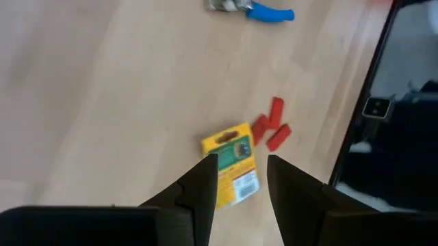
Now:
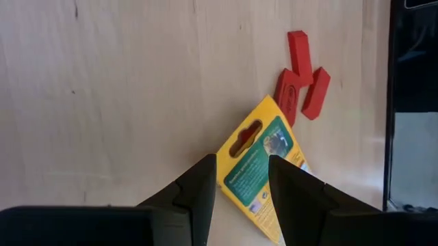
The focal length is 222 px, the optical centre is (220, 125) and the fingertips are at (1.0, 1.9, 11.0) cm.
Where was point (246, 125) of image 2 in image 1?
[229, 130]
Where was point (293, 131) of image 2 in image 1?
[254, 149]
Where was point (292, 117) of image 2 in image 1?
[257, 141]
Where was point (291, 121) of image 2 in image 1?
[255, 143]
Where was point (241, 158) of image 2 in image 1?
[220, 145]
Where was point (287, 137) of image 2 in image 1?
[248, 148]
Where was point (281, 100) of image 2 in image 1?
[254, 129]
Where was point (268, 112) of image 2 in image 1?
[243, 130]
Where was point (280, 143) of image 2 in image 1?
[243, 150]
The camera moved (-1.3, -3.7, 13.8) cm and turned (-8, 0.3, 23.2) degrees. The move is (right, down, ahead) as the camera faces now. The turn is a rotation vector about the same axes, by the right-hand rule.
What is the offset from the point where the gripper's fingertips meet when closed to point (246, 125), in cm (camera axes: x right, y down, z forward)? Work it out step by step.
In image 1: (229, 130)
Lens distortion: small
Corrected for the turn = (229, 130) rotated by (8, -0.3, -23.2) degrees = (223, 96)
Parallax in y = 96 - 125 = -29 px
Pixels from centre = 96 - 125 = -29 px
Depth = (focal length * move down - pixels from centre * move ahead) / parallax = (222 * (-3.7) - (-29) * 13.8) / (-29) = (-821.4 - (-400.2)) / (-29) = -421.2 / (-29) = 14.5 cm
Right of the camera = (x - centre x) * depth / focal length = (246 - 220) * 14.5 / 222 = 1.7 cm
Down from the camera = (y - centre y) * depth / focal length = (125 - 125) * 14.5 / 222 = 0.0 cm
Offset = (right, down, depth) - fingertips = (1.7, 0.0, 14.5) - (1.0, 1.9, 11.0) = (0.7, -1.9, 3.5) cm
Between the fingers? no
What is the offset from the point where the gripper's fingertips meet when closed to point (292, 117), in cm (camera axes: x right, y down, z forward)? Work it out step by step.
In image 1: (257, 141)
Lens distortion: small
Corrected for the turn = (257, 141) rotated by (8, -0.3, -23.2) degrees = (253, 95)
Parallax in x = 253 - 292 = -39 px
Pixels from centre = 253 - 220 = 33 px
Depth = (focal length * move right - pixels from centre * move ahead) / parallax = (222 * (-1.3) - 33 * 13.8) / (-39) = (-288.6 - 455.4) / (-39) = -744 / (-39) = 19.1 cm
Right of the camera = (x - centre x) * depth / focal length = (292 - 220) * 19.1 / 222 = 6.2 cm
Down from the camera = (y - centre y) * depth / focal length = (117 - 125) * 19.1 / 222 = -0.7 cm
Offset = (right, down, depth) - fingertips = (6.2, -0.7, 19.1) - (1.0, 1.9, 11.0) = (5.2, -2.6, 8.1) cm
Between the fingers? no
